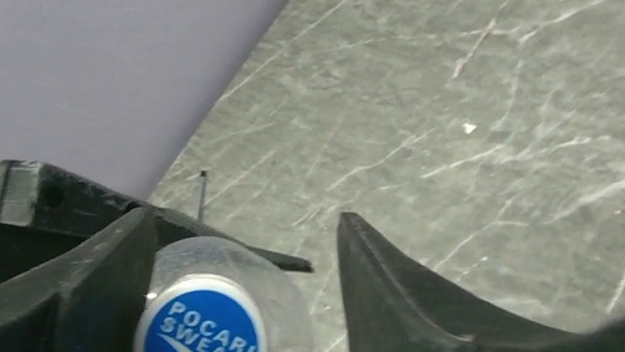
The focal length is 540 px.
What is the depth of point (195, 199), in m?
0.68
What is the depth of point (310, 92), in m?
0.67
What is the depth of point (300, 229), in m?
0.59
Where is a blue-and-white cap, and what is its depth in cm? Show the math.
Pixel: (199, 351)
Edge pixels: (133, 347), (265, 347)
Span in pixels = 265 - 133 = 132 px
Physical span ≈ 2.7 cm
Depth = focal length · physical span / span in pixels = 540 · 2.7 / 132 = 11.0 cm
